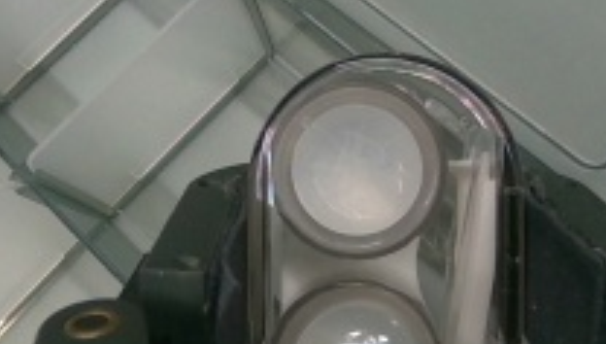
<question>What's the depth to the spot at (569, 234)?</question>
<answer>about 72 millimeters</answer>
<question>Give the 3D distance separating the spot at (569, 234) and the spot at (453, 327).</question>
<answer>about 18 millimeters</answer>
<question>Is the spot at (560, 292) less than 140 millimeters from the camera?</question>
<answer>yes</answer>
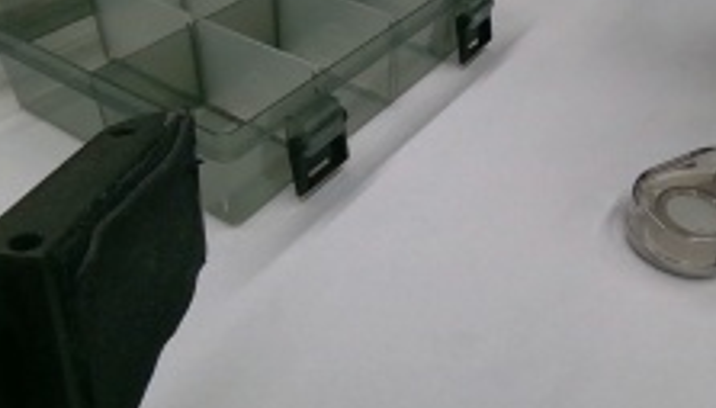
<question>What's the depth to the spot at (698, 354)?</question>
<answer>about 209 millimeters</answer>
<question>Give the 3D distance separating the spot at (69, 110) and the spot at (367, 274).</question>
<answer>about 137 millimeters</answer>
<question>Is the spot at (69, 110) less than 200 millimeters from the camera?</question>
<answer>no</answer>
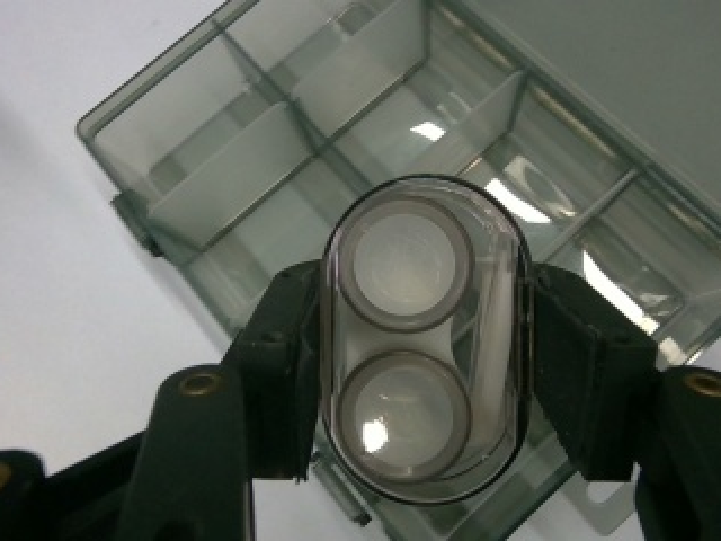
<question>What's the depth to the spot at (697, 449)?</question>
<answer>about 52 millimeters</answer>
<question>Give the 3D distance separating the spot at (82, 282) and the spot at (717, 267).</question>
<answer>about 246 millimeters</answer>
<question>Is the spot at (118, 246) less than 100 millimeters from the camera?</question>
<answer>no</answer>
